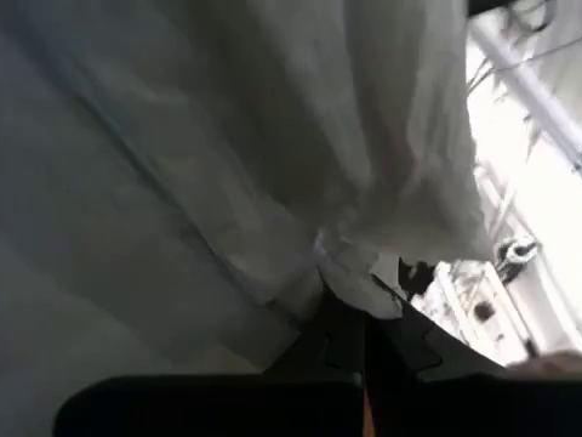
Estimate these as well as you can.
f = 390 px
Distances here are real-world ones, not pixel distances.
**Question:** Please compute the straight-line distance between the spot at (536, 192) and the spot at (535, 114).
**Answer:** Approx. 1.05 m

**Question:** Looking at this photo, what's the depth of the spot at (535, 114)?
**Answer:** Approx. 2.69 m

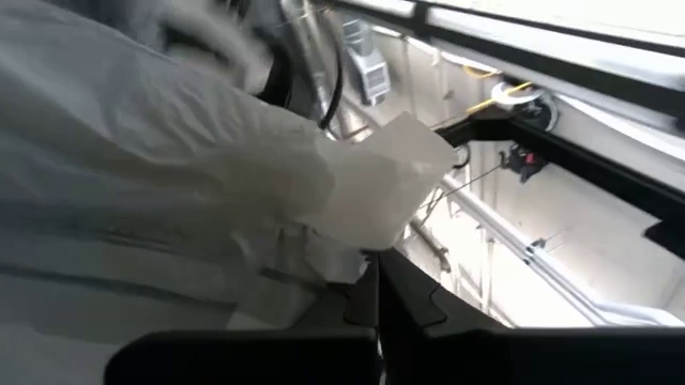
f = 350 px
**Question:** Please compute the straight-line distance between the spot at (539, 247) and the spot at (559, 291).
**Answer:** Approx. 0.35 m

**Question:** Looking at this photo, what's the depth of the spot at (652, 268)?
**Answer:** Approx. 2.12 m

